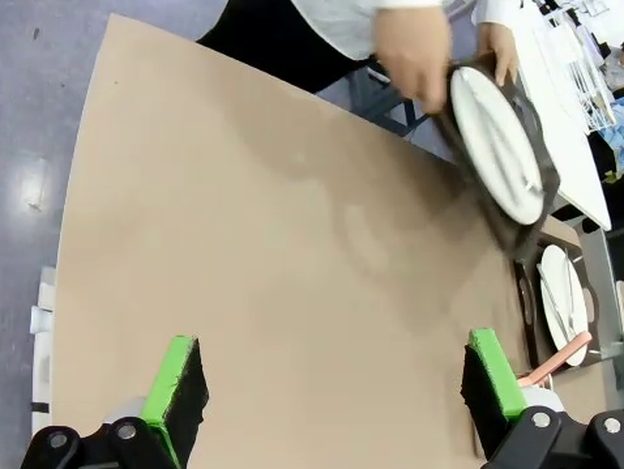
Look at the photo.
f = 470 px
[request] Could you estimate how far point column 383, row 329 is from the camera? Answer in a sentence.
[reply] The camera is separated from point column 383, row 329 by 531 mm.
[request] What depth does the camera see point column 118, row 226 at? Answer in a sentence.
[reply] From the lens, point column 118, row 226 is about 365 mm away.
[request] how far away is point column 150, row 92 from the camera in this shot
Tell me briefly.
[reply] Point column 150, row 92 is at a depth of 420 mm.
[request] depth of point column 285, row 395
Tell me briefly.
[reply] The camera depth at point column 285, row 395 is 421 mm.
[request] Distance of point column 118, row 226 relative to point column 285, row 395? Answer in a sentence.
[reply] Point column 285, row 395 and point column 118, row 226 are 211 mm apart.
[request] Point column 136, row 231 is less than 900 mm from camera, true?
[reply] Yep.
